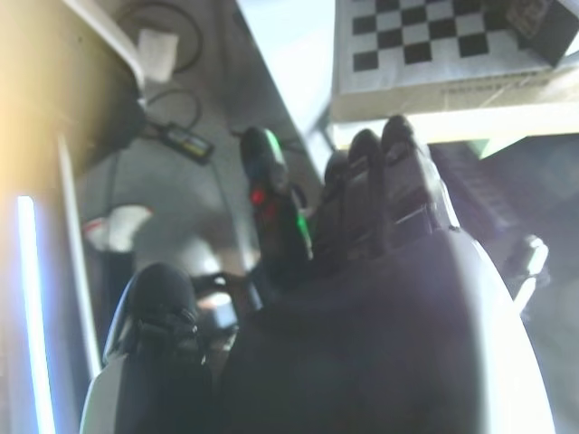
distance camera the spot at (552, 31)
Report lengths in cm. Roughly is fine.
14
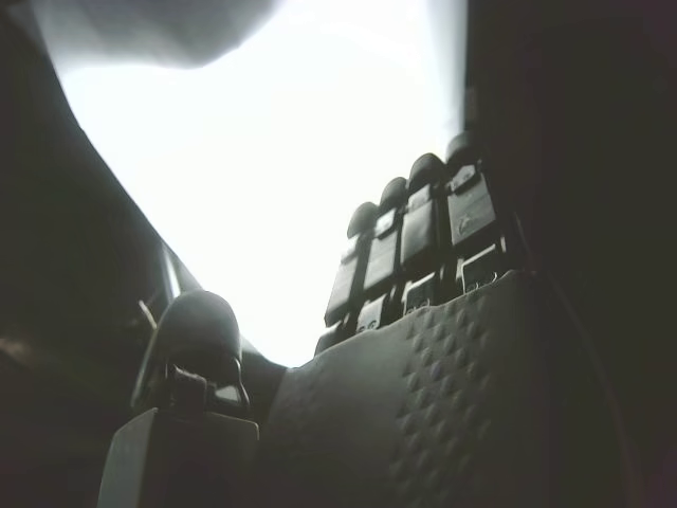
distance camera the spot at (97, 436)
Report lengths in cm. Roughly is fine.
86
